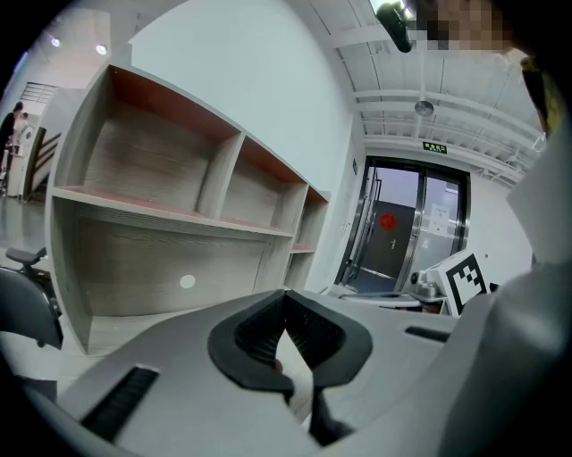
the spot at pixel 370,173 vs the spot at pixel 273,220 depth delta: 157.9 centimetres
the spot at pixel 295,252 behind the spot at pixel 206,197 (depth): 23.7 centimetres
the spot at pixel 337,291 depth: 203.5 centimetres
